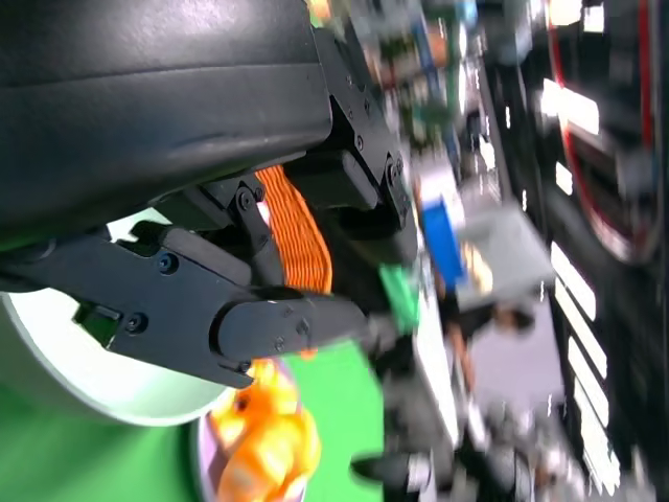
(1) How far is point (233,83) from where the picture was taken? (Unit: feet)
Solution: I'd estimate 0.2 feet.
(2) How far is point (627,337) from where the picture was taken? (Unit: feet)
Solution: I'd estimate 16.0 feet.
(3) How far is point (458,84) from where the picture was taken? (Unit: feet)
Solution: I'd estimate 4.2 feet.
